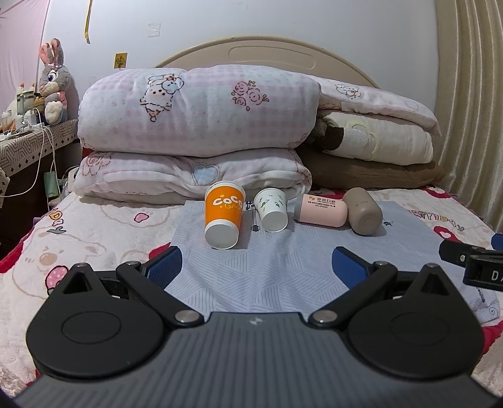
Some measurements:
In a mirror-image copy of this photo, is the taupe cup at (363, 215) to the left or right of the small white patterned paper cup at (272, 210)? Format: JSON -> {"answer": "left"}
Loading items starting from the right side of the image, is the taupe cup at (363, 215) loaded before or after the small white patterned paper cup at (272, 210)? Format: JSON -> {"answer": "before"}
